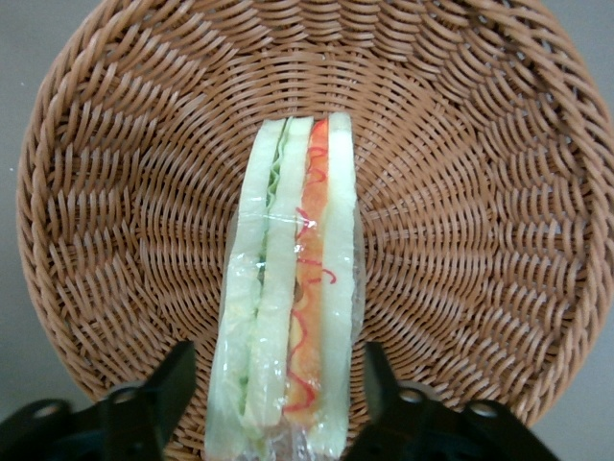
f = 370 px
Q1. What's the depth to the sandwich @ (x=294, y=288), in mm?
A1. It's roughly 140 mm from the lens.

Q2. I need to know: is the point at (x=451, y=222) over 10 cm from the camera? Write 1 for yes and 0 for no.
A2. 1

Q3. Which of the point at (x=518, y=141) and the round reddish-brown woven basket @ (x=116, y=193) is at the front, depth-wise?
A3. The point at (x=518, y=141), by the look of it.

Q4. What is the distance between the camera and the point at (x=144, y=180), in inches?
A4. I'd estimate 8.6 in.

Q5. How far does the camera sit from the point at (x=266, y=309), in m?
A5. 0.136 m.

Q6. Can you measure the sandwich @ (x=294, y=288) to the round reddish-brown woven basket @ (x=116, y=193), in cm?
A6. Just about 13.6 cm.

